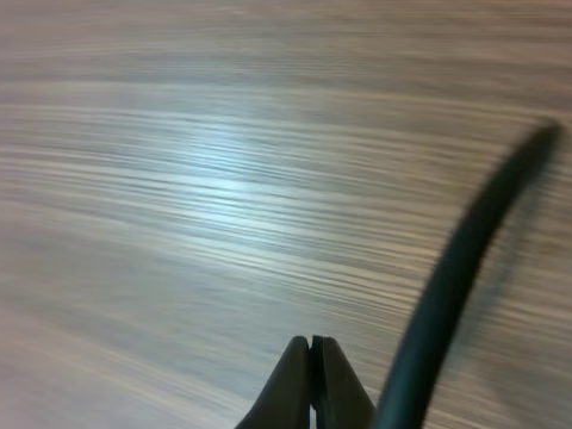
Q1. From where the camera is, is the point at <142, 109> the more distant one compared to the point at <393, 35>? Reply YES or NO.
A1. YES

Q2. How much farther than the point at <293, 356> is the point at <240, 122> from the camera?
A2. roughly 8.7 cm

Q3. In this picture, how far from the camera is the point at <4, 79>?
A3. roughly 24.4 cm

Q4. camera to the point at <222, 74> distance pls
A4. roughly 17.0 cm

